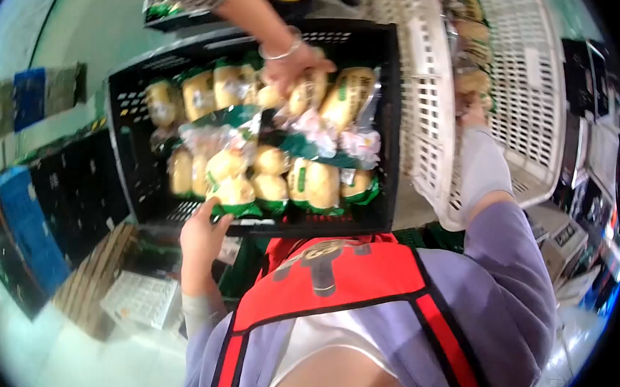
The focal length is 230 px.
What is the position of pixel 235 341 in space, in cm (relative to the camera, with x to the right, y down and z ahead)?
(-7.6, 16.2, 19.4)

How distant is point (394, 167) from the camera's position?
0.38 metres

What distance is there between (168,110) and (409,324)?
61.1cm

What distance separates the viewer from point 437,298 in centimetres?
17.9

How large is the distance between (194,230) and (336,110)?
0.33m

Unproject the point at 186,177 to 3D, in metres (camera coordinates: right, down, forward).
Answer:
(-0.316, -0.040, 0.514)

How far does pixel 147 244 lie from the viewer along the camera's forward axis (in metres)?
1.29

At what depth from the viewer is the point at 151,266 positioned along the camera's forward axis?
3.833 feet

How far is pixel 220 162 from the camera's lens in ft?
1.36

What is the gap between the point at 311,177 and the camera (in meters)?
0.46

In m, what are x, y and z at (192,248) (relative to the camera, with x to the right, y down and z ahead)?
(-0.198, 0.096, 0.337)

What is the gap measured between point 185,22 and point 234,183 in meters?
0.97

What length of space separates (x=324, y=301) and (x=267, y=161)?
29.7 centimetres

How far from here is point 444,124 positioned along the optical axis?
266 mm

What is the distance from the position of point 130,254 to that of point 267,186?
157.1cm

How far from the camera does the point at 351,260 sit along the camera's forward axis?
10.08 inches

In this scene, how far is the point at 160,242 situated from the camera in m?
1.32
